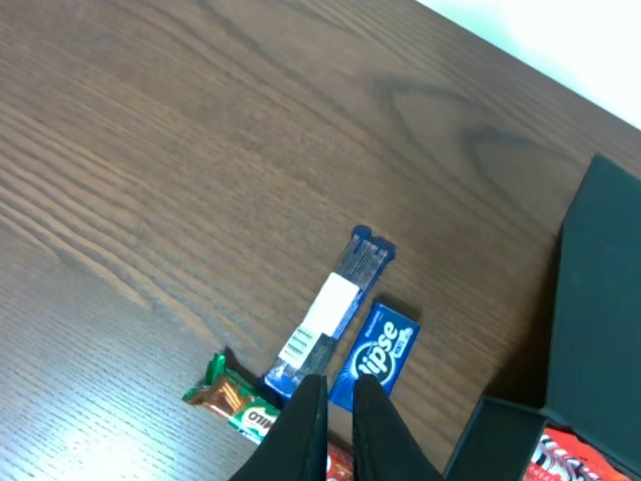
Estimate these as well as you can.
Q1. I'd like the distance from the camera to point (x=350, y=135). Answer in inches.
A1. The distance between the lens and point (x=350, y=135) is 14.5in.

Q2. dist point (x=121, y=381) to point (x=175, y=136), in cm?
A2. The distance from point (x=121, y=381) to point (x=175, y=136) is 18.8cm.

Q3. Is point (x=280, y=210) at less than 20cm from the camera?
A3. no

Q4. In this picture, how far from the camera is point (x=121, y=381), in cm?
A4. The range from the camera to point (x=121, y=381) is 31.2cm.

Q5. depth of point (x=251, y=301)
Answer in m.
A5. Seen from the camera, point (x=251, y=301) lies at a depth of 0.332m.

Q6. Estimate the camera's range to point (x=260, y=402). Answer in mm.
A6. In camera coordinates, point (x=260, y=402) has a depth of 301mm.

